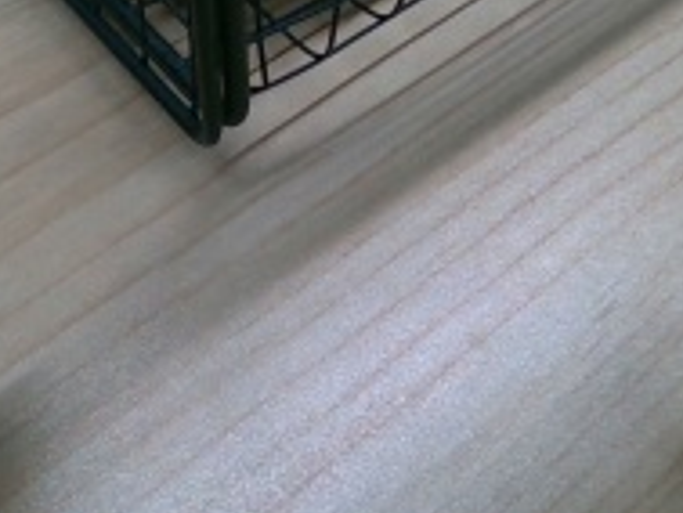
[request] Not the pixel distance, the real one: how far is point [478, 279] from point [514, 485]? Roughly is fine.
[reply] around 30mm
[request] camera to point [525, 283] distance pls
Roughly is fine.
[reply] around 116mm
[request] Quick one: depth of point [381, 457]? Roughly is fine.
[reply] around 101mm
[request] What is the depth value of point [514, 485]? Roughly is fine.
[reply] around 100mm
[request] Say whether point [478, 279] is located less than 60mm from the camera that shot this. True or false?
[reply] false
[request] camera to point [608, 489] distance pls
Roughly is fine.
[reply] around 101mm
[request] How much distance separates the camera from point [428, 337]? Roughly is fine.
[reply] around 110mm
